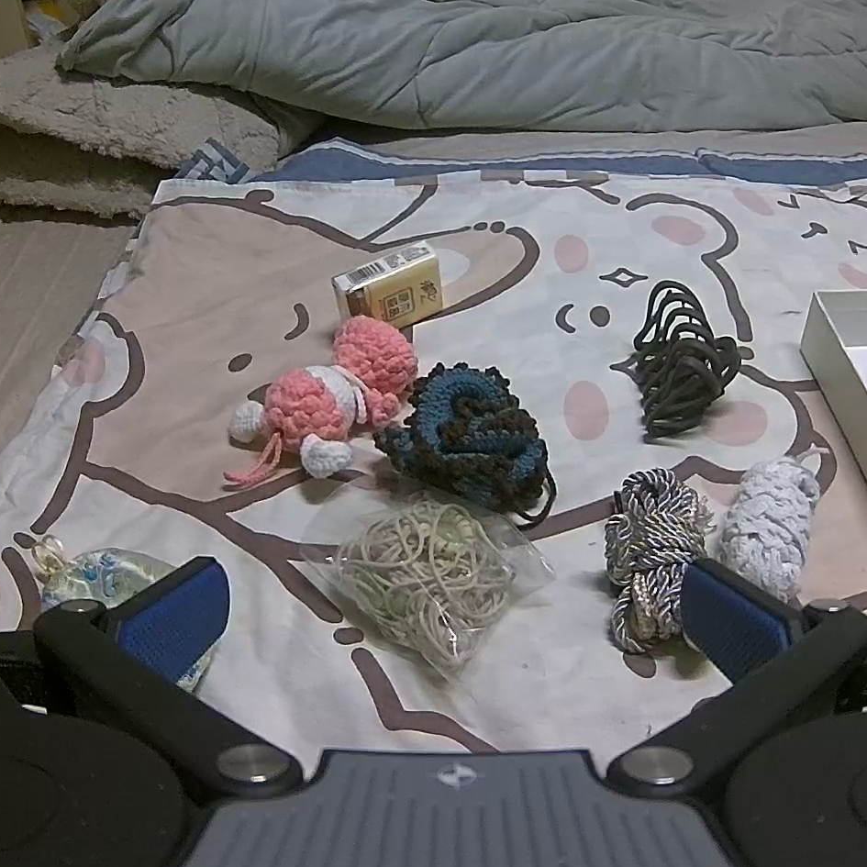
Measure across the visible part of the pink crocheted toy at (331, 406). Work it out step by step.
Physical size ≈ 13.8 cm
Edges: (233, 485), (409, 344)
Size in the image = √((409 − 233)² + (485 − 344)²) = 226 px
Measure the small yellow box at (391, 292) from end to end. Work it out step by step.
Physical size ≈ 7.5 cm
Edges: (342, 314), (439, 272)
Size in the image = √((439 − 342)² + (314 − 272)²) = 106 px
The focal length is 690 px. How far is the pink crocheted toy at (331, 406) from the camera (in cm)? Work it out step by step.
Distance from the camera = focal length × physical size / size in the image = 690 × 13.8 / 226 = 42.1 cm
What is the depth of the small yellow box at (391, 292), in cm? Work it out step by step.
Distance from the camera = focal length × physical size / size in the image = 690 × 7.5 / 106 = 48.8 cm
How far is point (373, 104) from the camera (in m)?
0.72
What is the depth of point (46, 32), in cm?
90.6
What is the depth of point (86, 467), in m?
0.40
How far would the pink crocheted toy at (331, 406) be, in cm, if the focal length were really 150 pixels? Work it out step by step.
Distance from the camera = focal length × physical size / size in the image = 150 × 13.8 / 226 = 9.2 cm
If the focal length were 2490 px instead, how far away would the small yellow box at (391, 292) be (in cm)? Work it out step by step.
Distance from the camera = focal length × physical size / size in the image = 2490 × 7.5 / 106 = 176.2 cm
